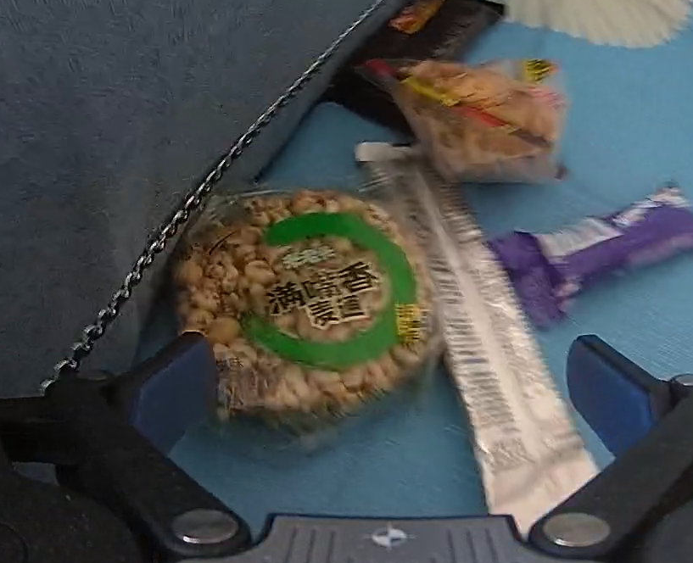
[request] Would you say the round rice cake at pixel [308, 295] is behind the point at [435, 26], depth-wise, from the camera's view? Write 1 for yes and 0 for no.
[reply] 0
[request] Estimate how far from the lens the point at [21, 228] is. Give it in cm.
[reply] 10.4
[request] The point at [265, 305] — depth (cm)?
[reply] 18.7
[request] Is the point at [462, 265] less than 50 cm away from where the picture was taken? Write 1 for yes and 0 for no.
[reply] 1
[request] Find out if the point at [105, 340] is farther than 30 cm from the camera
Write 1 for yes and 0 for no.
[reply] 0
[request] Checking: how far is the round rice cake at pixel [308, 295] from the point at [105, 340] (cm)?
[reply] 6.1
